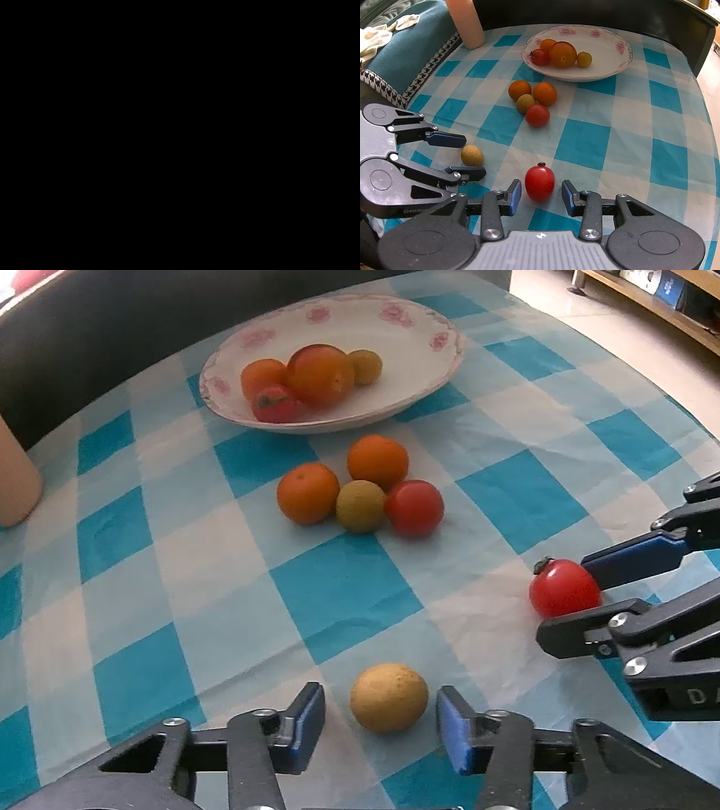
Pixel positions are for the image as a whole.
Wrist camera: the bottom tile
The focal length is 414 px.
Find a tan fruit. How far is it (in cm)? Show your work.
Position in the image: (390, 698)
Opposite edges: (349, 698), (429, 698)
Size in pixels = 429 - 349 = 80 px
Actual size ≈ 3.0 cm
Distance from the camera = focal length × actual size / size in pixels = 414 × 3.0 / 80 = 15.5 cm
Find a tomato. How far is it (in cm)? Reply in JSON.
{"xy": [564, 589], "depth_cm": 16.2}
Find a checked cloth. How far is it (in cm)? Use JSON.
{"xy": [341, 581], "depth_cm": 19.8}
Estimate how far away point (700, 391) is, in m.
0.754
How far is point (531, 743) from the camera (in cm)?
9.0
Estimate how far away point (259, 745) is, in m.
0.092
